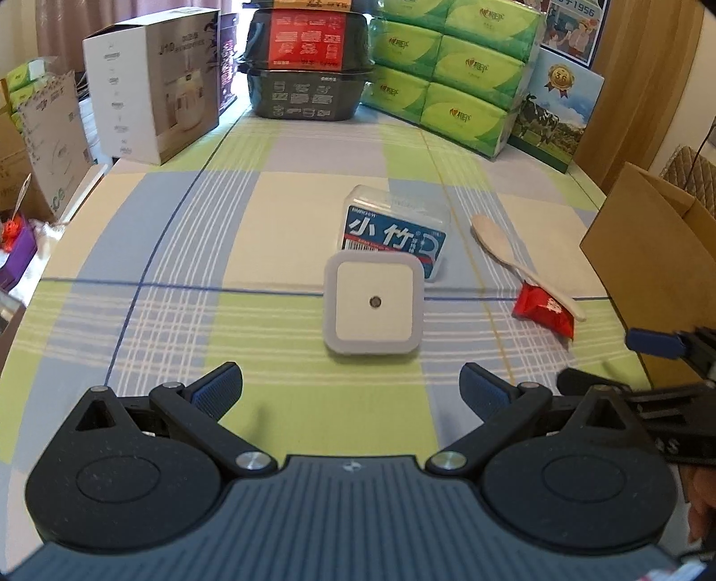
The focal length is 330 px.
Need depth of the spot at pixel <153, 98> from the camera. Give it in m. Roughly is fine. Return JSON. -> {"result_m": 0.28}
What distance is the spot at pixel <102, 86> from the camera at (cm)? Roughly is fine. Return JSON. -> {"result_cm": 27}
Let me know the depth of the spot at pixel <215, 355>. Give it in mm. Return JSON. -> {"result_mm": 205}
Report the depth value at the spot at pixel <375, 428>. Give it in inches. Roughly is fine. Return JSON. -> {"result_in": 7}
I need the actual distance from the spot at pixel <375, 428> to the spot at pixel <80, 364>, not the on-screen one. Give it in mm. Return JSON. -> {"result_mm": 212}
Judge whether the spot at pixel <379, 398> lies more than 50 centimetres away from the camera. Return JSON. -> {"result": false}
